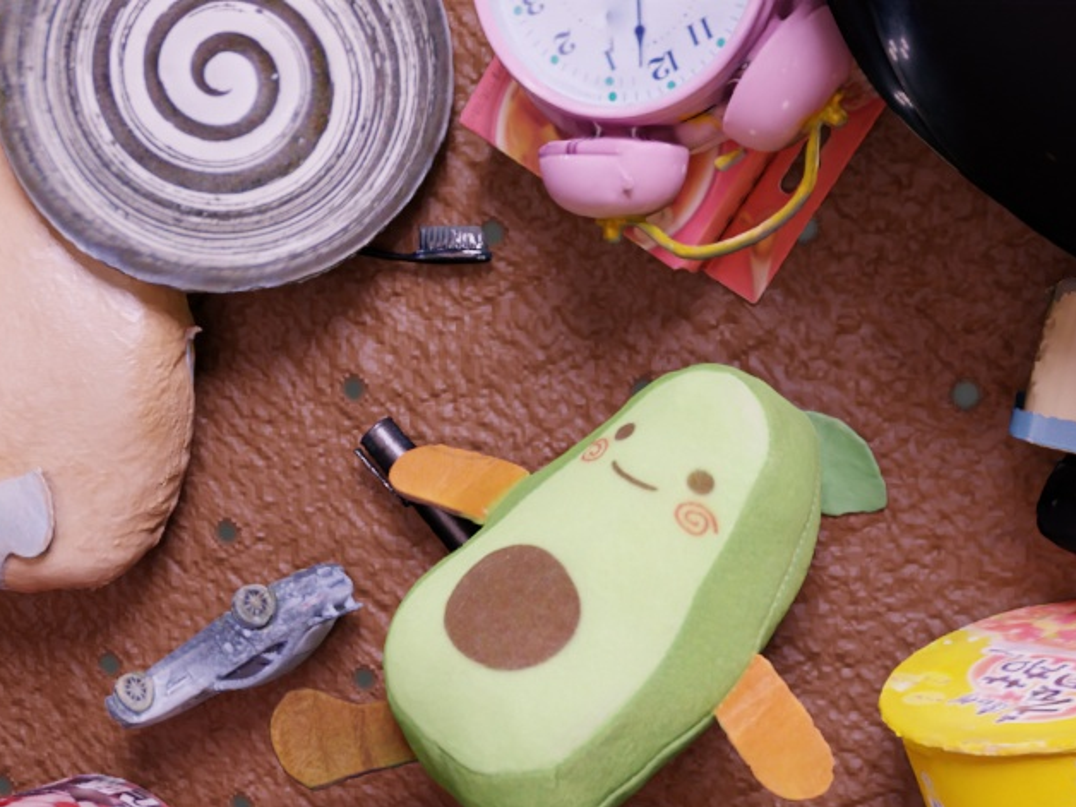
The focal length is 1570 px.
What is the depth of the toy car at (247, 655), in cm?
66.8
